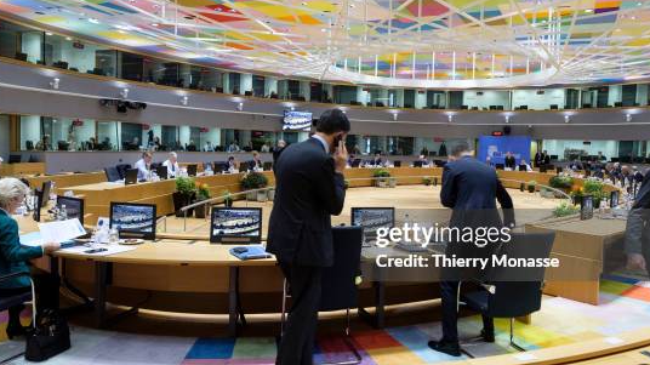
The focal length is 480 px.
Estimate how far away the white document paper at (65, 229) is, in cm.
409.8
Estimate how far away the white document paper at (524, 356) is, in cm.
160.3
